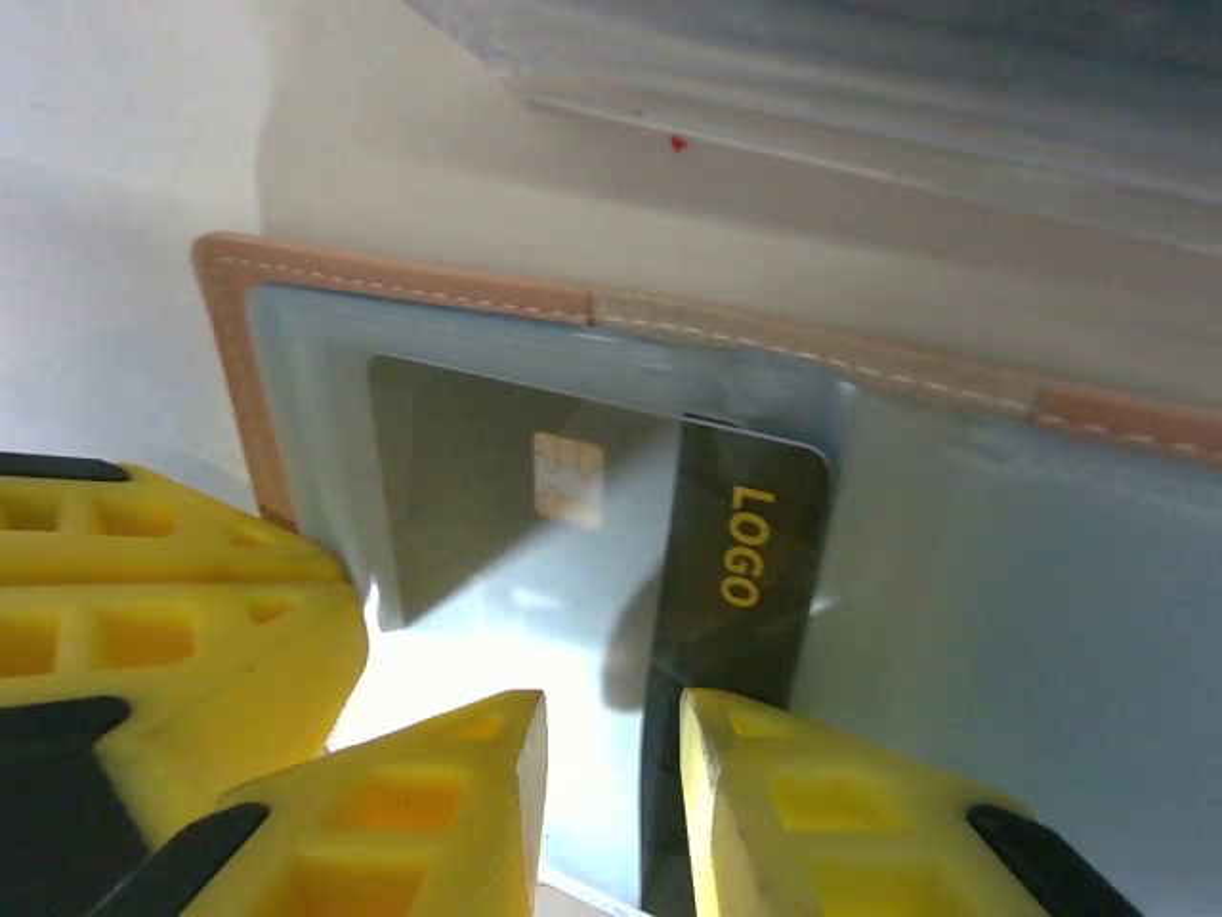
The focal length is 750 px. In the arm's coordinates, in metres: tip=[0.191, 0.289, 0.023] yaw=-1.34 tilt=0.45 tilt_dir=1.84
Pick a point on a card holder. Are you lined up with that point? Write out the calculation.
Card holder: pixel (1016, 625)
Going straight down, the gripper lands at: (633, 703)
Error right in the picture ≈ 0.039 m
Error up in the picture ≈ 0.026 m
Picture right, in the arm's axes = (cos(yaw), sin(yaw)) = (cos(-1.34), sin(-1.34)) = (0.229, -0.973)
Picture up, in the arm's axes = (-sin(yaw), cos(yaw)) = (0.973, 0.229)
Move = error right × picture right + error up × picture up = 0.039 × (0.229, -0.973) + 0.026 × (0.973, 0.229) = (0.034, -0.032) m
New position = tip + move = (0.191, 0.289) + (0.034, -0.032) = (0.225, 0.257) m
Distance to move = √(0.034² + (-0.032)²) = 0.047 m
Lined up (within 0.02 m)? 0.047 ≥ 0.02, so no
